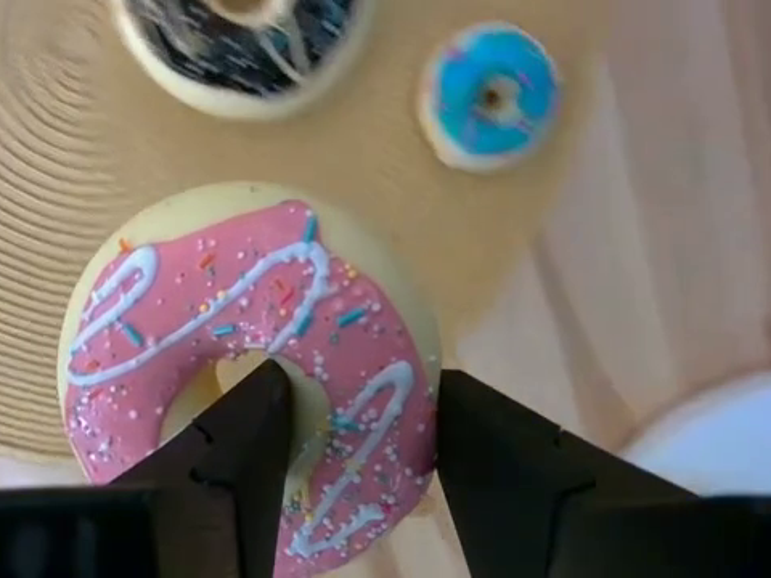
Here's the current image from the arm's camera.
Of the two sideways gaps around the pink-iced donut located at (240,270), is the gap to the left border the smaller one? Yes.
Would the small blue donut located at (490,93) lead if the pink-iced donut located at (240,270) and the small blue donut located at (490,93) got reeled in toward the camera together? No.
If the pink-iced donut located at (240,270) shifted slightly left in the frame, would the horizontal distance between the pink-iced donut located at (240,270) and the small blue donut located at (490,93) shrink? No.
